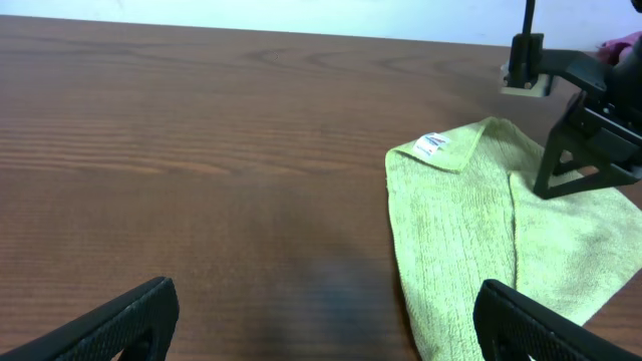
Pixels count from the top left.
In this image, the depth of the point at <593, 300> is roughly 25.6 cm.
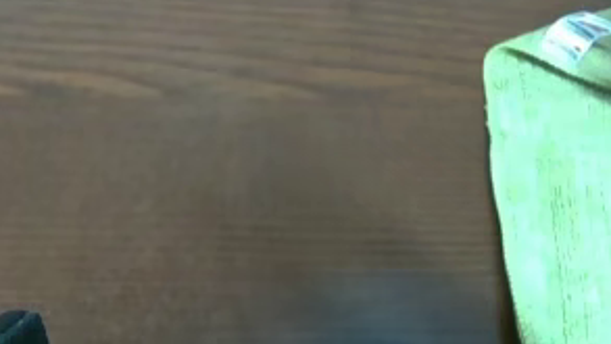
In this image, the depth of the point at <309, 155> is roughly 30.0 cm.
